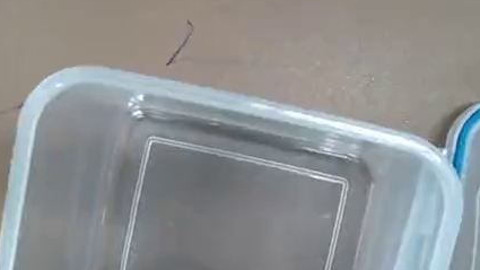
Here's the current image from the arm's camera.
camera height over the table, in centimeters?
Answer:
18.6
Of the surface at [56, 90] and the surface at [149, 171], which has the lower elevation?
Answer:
surface at [149, 171]
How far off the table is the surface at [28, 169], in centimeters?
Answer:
6.2
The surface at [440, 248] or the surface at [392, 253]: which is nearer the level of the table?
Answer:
surface at [392, 253]
